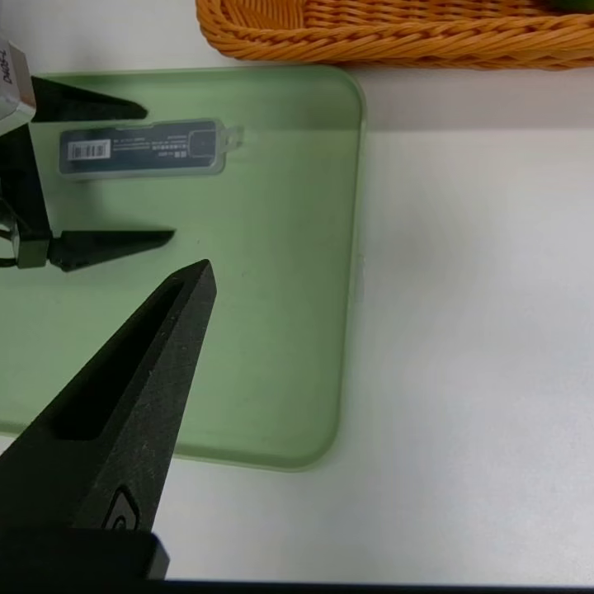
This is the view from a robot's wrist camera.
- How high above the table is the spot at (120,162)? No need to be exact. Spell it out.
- two centimetres
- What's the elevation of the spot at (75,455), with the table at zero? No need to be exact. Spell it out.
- twenty-eight centimetres
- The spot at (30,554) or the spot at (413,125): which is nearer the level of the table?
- the spot at (413,125)
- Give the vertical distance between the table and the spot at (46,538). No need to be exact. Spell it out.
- twenty-nine centimetres
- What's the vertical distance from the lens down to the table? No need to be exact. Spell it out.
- thirty-four centimetres
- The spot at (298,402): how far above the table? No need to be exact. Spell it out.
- zero centimetres
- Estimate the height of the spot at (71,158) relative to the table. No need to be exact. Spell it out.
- two centimetres
